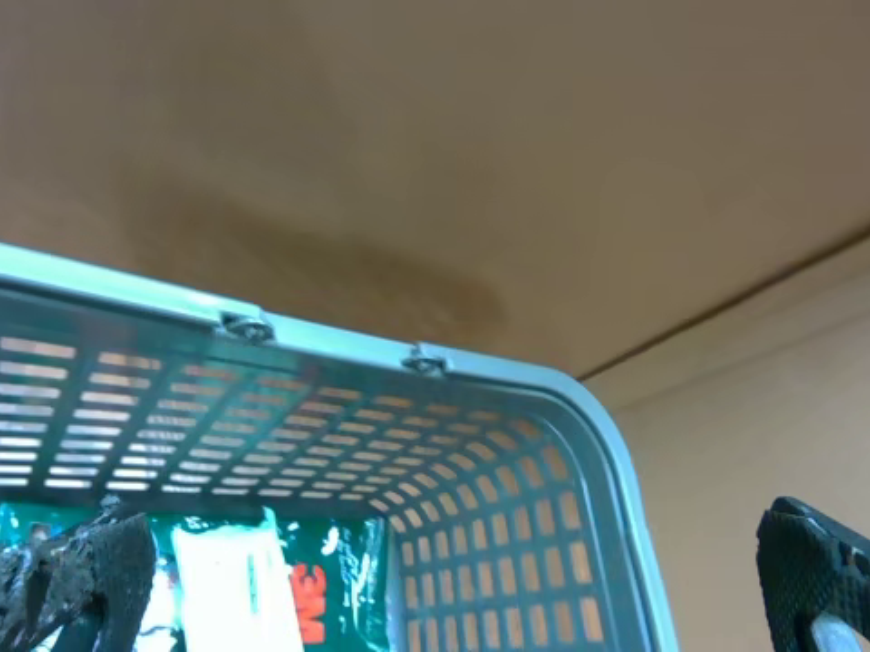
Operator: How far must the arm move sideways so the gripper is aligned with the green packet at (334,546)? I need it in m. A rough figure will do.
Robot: 0.10 to the left
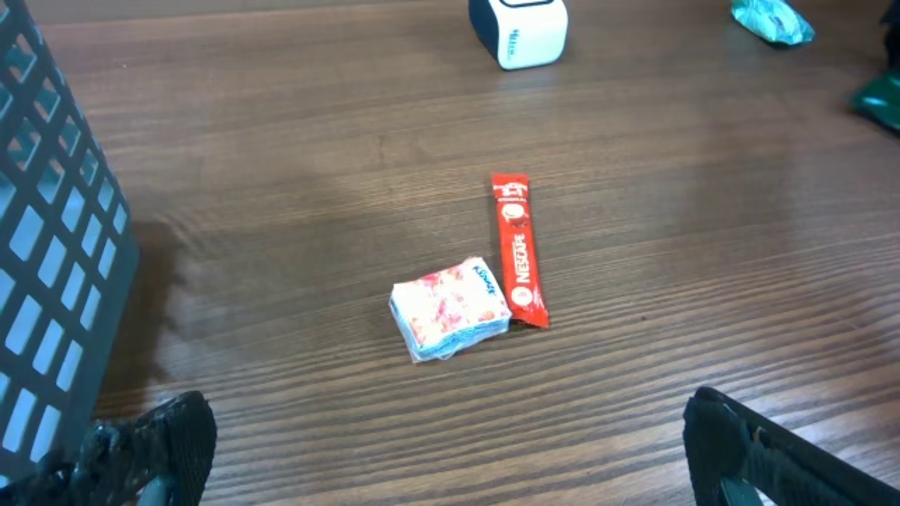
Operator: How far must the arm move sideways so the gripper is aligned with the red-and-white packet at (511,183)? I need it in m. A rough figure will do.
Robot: 0.05 to the right
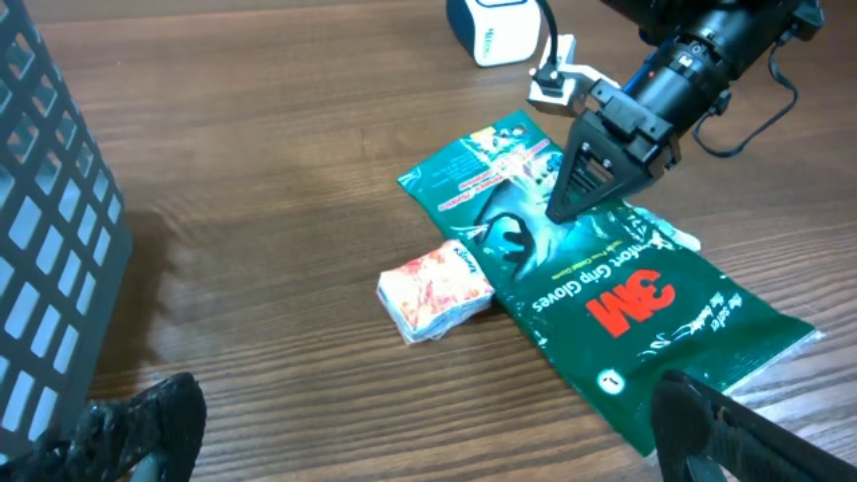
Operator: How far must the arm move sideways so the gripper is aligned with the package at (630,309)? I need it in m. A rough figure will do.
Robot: 0.15 to the right
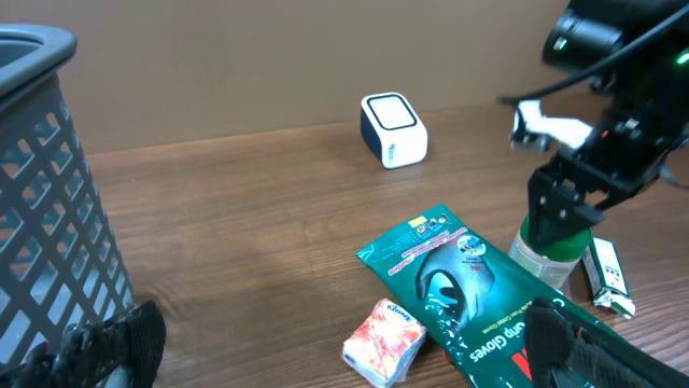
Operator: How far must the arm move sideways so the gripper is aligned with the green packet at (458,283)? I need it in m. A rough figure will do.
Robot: 0.12 to the right
